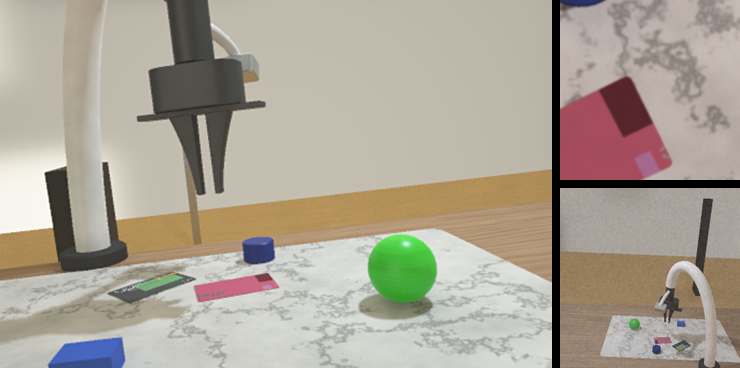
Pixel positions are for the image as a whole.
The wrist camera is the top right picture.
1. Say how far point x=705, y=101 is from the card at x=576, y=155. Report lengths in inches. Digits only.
2.7
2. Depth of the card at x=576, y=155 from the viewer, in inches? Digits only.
9.5
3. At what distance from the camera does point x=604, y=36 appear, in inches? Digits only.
9.0
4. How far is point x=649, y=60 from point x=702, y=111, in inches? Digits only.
1.5
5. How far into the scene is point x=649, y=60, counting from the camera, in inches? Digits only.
9.2
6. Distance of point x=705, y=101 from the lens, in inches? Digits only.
9.7
